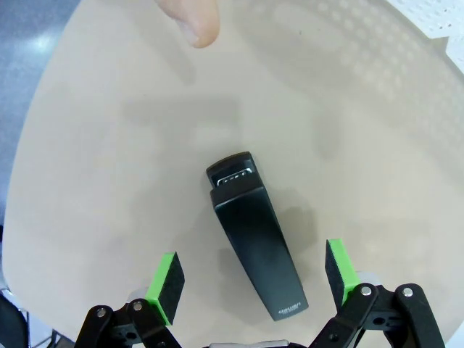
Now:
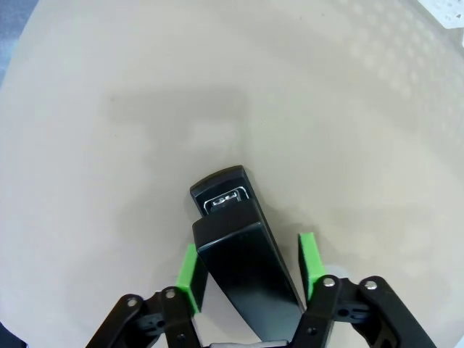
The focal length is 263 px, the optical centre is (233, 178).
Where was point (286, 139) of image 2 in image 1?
[287, 132]
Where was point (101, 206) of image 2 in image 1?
[128, 186]
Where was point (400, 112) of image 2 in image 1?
[386, 112]
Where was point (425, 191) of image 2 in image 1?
[410, 182]
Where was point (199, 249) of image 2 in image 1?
[215, 207]
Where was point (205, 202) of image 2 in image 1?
[218, 181]
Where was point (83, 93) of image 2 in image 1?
[117, 89]
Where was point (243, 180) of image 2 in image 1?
[250, 163]
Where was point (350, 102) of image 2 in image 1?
[341, 103]
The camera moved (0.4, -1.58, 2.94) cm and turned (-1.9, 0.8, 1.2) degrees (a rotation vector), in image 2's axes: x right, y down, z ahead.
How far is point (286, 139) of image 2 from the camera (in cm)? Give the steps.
Same point in image 1: (287, 132)
Lens distortion: small
Without the rotation = (287, 132) rotated by (1.9, -0.8, -1.2) degrees = (282, 122)
Disparity in y = 122 − 139 = -17 px
Pixels from centre = 122 − 178 = -56 px
Depth = (focal length × move down − pixels from centre × move ahead) ÷ disparity = (263 × (-1.58) − (-56) × 2.94) ÷ (-17) = (-415.54 − (-164.64)) ÷ (-17) = -250.9 ÷ (-17) = 14.8 cm
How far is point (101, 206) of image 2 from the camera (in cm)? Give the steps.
Same point in image 1: (128, 186)
Lens distortion: too large to triangulate
Estimated depth ≈ 14.5 cm
